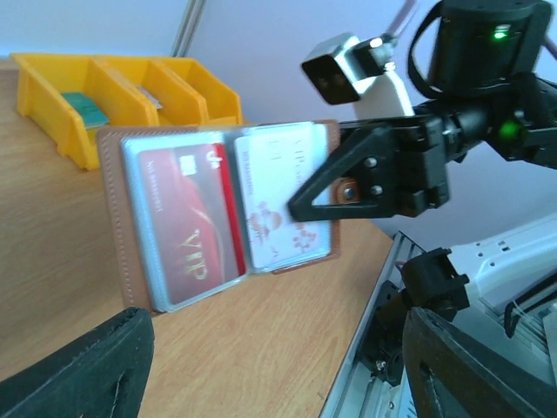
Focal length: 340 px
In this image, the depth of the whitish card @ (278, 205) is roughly 22.6cm.
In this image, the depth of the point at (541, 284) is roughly 69.7cm.
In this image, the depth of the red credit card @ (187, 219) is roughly 19.5cm.
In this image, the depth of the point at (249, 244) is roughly 22.1cm.
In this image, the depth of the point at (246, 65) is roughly 83.3cm.
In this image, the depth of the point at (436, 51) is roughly 26.1cm.
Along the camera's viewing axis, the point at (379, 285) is 61.9cm out.
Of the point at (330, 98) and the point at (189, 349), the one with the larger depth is the point at (189, 349).
